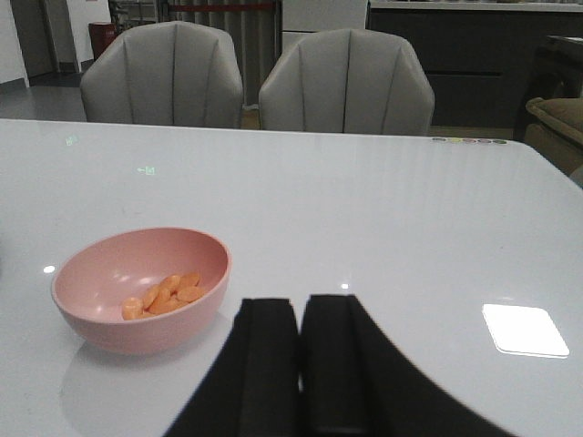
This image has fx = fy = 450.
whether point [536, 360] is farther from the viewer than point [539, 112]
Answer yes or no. no
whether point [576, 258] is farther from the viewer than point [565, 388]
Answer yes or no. yes
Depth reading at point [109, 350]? 12.6 inches
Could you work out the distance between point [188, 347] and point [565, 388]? 11.1 inches
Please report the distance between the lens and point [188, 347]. 14.1 inches
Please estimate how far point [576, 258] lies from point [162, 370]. 17.3 inches
